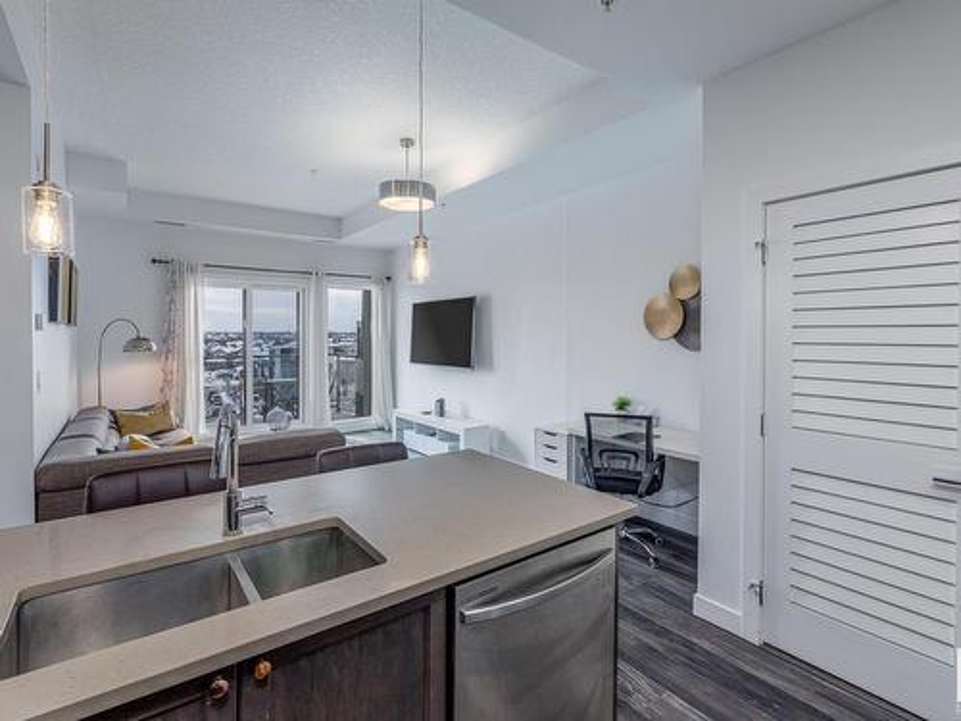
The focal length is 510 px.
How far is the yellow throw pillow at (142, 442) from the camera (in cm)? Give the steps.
Endpoints: (121, 446), (159, 446)
True size: about 24.6 cm
Size in the image = 159 - 121 = 38 px
Depth = focal length * true size / size in the image = 510 * 24.6 / 38 = 330.2 cm
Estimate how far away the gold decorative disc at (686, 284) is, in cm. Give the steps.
Endpoints: (684, 264), (684, 301)
True size: about 25.0 cm
Size in the image = 301 - 264 = 37 px
Depth = focal length * true size / size in the image = 510 * 25.0 / 37 = 344.6 cm
